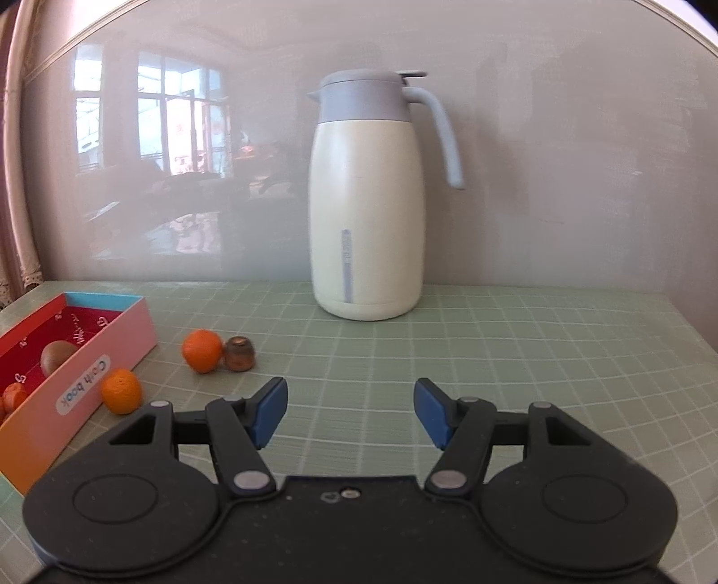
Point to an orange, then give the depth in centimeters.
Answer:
(120, 391), 21.1 centimeters

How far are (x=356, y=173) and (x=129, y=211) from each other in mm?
445

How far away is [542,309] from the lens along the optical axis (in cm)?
36.7

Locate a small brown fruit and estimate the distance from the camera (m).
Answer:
[239,354], 0.277 m

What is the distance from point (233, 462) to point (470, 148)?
435 millimetres

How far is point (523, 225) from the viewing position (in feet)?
1.35

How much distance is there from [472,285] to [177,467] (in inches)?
16.92

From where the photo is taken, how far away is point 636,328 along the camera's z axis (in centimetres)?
31.3

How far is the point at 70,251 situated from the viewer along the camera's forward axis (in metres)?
0.54

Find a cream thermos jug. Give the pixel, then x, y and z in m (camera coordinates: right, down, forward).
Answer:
[368, 225], at (0.016, -0.076, 0.313)

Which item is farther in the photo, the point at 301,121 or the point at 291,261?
the point at 291,261

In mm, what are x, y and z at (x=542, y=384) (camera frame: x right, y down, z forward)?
(165, 68, 251)

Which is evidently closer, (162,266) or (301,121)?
(301,121)

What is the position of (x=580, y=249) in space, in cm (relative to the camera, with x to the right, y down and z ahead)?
(33.7, -8.3, 40.7)

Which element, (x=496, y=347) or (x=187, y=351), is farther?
(x=496, y=347)

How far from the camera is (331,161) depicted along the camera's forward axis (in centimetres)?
30.6

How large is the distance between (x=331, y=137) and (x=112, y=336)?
28.1cm

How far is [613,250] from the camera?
0.40 metres

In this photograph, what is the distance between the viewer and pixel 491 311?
0.37 m

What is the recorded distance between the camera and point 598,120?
323mm
